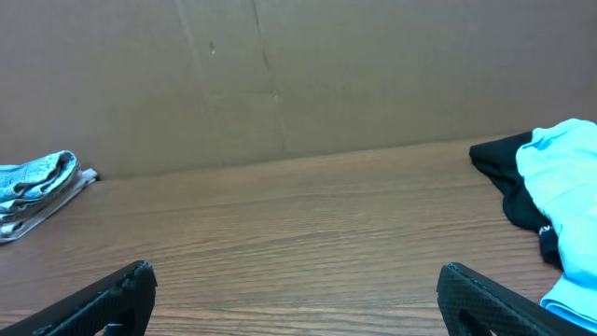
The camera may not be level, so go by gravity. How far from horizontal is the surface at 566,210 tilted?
About 8 deg
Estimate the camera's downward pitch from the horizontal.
About 25 deg
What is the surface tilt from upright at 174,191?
About 90 deg
